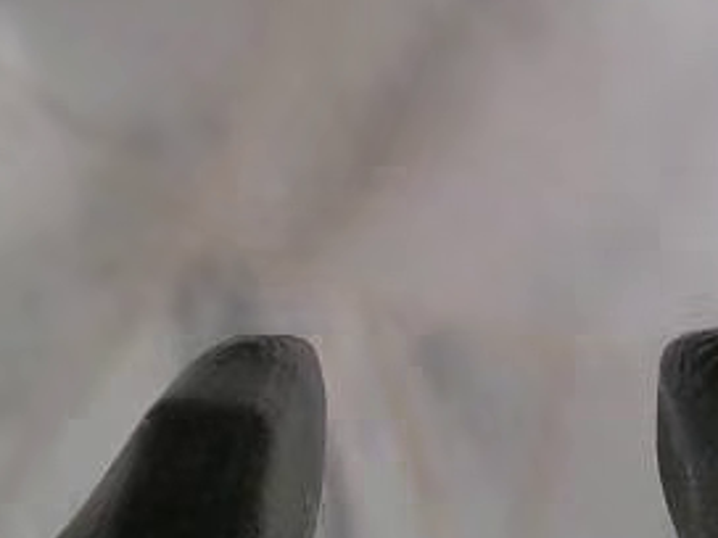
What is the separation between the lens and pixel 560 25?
78.9 cm

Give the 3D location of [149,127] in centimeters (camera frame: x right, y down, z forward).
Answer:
(-15.6, -10.4, 80.7)

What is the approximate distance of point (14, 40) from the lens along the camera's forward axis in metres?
0.83

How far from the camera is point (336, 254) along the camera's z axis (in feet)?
2.44

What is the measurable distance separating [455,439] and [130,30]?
40.0cm

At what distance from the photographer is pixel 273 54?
31.94 inches

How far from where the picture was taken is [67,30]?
0.83m

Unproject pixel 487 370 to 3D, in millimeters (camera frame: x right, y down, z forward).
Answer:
(82, 66, 694)

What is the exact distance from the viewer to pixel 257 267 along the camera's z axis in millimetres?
753

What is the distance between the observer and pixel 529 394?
68.5 centimetres

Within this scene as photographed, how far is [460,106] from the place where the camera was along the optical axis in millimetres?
777

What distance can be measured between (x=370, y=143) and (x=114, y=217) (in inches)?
7.63

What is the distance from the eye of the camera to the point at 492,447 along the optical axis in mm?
679

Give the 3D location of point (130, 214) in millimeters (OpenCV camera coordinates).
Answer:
(-166, -39, 789)
